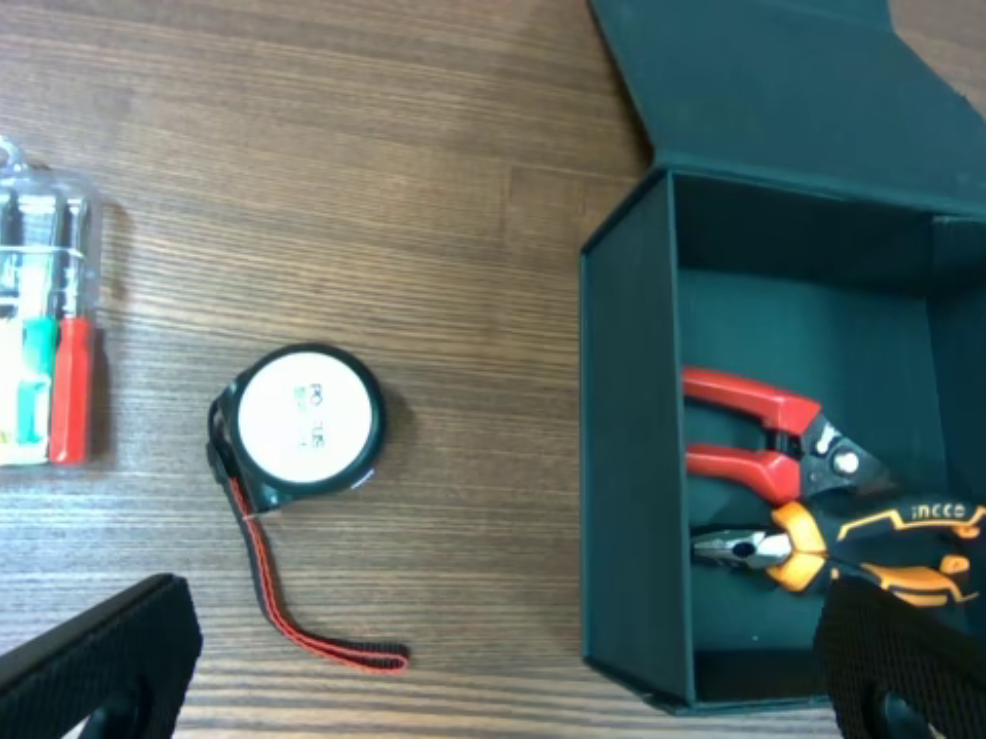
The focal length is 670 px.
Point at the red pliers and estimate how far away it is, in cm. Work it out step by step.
Position in the image: (810, 462)
Opposite edges: (764, 500), (798, 397)
Span in the image = √((798 − 764)² + (500 − 397)²) = 108 px
Actual span ≈ 4.9 cm
Distance = focal length × actual span ÷ span in the image = 670 × 4.9 ÷ 108 = 30.4 cm
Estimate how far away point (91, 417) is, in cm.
24.2
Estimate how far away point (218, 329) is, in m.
0.261
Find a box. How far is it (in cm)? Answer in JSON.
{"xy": [832, 257], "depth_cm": 30.5}
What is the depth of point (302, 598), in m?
0.248
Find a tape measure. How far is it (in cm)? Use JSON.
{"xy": [294, 444], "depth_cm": 22.5}
